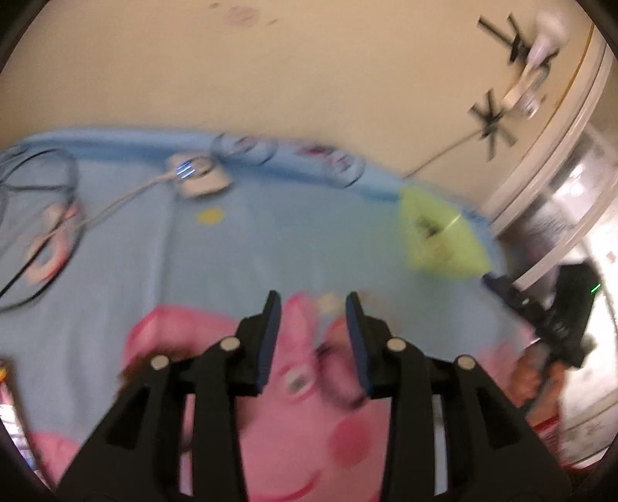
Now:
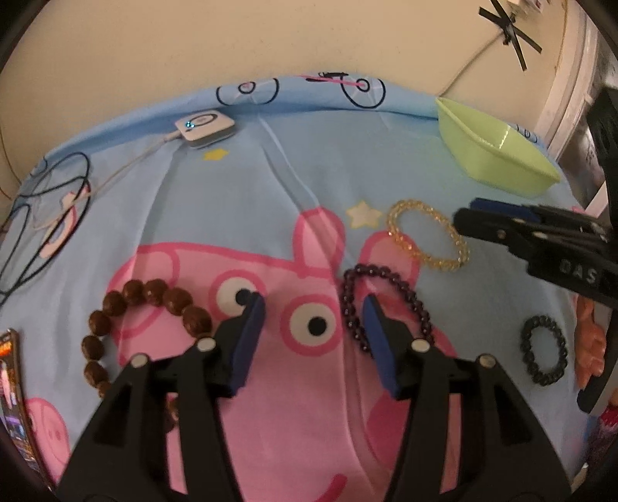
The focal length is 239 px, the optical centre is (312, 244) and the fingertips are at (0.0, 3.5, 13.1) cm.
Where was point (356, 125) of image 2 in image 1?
[330, 205]
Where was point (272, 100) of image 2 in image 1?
[264, 163]
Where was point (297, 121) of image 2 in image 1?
[285, 190]
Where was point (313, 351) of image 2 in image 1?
[296, 400]
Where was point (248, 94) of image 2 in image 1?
[244, 153]
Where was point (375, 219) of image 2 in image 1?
[338, 306]
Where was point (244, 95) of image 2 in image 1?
[240, 153]
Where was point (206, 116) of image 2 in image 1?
[202, 159]
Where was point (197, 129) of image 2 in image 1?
[195, 181]
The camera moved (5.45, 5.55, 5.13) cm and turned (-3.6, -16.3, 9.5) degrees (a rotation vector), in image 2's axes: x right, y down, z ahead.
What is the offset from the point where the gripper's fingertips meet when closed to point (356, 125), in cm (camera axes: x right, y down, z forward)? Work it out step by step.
Match in image 1: (330, 205)
Lens distortion: too large to triangulate
Depth by eye ≈ 26.3 cm
Right of the camera ≈ 5.4 cm
Down from the camera ≈ -14.6 cm
From the fingertips = (right, down, depth) - fingertips = (5.4, -14.6, 26.3) - (0.0, 3.5, 13.1) = (5.4, -18.1, 13.2) cm
Between the fingers? no
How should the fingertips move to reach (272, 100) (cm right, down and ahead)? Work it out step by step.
Match in image 1: (264, 163)
Lens distortion: too large to triangulate
Depth by eye ≈ 26.1 cm
Right of the camera ≈ -5.1 cm
Down from the camera ≈ -18.3 cm
From the fingertips = (right, down, depth) - fingertips = (-5.1, -18.3, 26.1) - (0.0, 3.5, 13.1) = (-5.1, -21.8, 13.0) cm
Between the fingers? no
